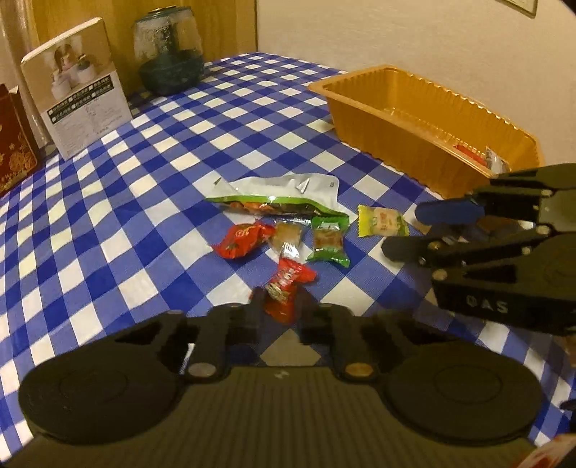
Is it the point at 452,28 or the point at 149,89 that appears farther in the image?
the point at 149,89

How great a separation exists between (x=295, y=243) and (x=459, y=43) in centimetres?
42.6

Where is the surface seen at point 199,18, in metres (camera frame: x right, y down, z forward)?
(-0.177, -0.455, 0.435)

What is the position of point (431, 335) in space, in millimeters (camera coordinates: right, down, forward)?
(49, 35, 72)

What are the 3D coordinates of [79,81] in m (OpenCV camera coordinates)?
(-0.281, -0.203, 0.253)

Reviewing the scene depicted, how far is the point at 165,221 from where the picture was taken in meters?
0.220

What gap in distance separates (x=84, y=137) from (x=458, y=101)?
0.552 metres

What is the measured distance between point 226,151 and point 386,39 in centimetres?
37.2

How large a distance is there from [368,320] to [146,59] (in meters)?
0.479

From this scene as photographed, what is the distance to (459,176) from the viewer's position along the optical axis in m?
0.196

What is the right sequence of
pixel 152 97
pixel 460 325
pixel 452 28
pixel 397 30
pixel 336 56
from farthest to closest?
1. pixel 336 56
2. pixel 152 97
3. pixel 397 30
4. pixel 452 28
5. pixel 460 325

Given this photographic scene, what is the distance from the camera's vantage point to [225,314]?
95 mm

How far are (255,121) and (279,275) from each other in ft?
0.778

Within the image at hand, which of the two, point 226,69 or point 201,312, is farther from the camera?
point 226,69

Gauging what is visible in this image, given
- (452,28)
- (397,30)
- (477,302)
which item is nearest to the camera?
(477,302)

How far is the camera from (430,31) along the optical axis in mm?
305

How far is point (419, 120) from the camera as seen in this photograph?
0.344m

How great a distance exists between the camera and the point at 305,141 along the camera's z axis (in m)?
0.296

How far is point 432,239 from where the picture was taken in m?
0.133

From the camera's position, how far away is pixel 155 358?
0.198ft

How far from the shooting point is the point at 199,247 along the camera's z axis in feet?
0.663

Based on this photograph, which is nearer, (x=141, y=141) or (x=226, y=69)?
(x=141, y=141)

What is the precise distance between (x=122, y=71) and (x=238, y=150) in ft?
1.169
